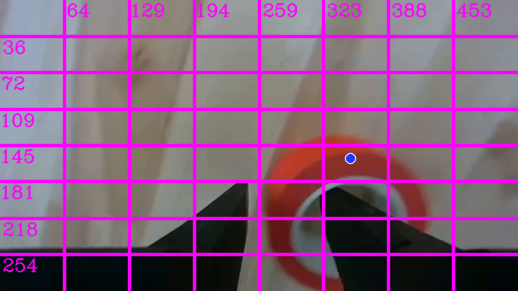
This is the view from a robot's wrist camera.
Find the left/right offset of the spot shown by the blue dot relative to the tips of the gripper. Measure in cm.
Right 2.4 cm
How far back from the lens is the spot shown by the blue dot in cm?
Around 10.1 cm
